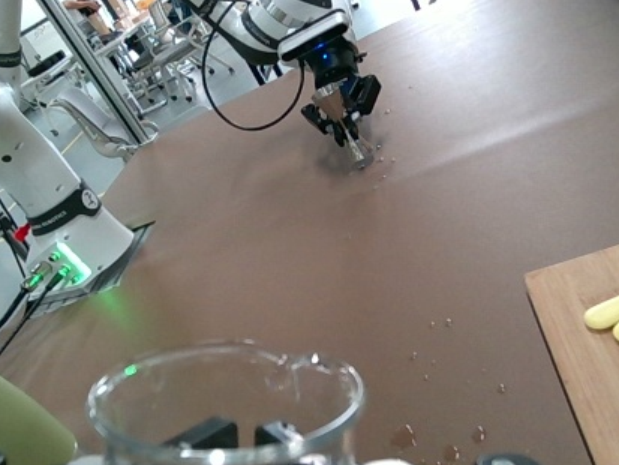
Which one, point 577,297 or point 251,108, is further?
point 251,108

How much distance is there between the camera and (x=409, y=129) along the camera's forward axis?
91.9cm

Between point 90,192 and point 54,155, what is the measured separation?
9.1 centimetres

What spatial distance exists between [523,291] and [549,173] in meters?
0.188

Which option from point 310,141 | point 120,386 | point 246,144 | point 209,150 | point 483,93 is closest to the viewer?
point 120,386

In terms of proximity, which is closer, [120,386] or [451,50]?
[120,386]

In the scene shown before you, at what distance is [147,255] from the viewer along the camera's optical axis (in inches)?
39.20

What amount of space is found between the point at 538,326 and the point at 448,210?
224 mm

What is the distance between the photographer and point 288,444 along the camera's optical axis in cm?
11.6

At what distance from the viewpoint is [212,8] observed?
0.916 m

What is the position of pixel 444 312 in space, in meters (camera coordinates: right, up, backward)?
(0.129, -0.077, -0.566)

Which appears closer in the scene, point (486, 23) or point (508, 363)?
point (508, 363)

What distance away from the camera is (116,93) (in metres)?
1.577

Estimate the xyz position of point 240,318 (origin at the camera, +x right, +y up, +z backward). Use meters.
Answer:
(-0.085, -0.106, -0.716)

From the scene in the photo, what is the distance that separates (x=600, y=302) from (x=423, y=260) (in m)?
0.208

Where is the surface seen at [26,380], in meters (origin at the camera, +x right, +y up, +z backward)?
(-0.416, -0.216, -0.840)

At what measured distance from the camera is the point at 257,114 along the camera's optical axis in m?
1.355

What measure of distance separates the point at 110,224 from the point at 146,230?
0.086 meters

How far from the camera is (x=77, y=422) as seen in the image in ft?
2.286

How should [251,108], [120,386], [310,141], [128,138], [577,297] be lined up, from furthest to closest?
1. [128,138]
2. [251,108]
3. [310,141]
4. [577,297]
5. [120,386]

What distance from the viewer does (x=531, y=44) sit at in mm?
958

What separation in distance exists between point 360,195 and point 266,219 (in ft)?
0.530

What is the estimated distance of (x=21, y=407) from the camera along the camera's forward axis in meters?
0.482
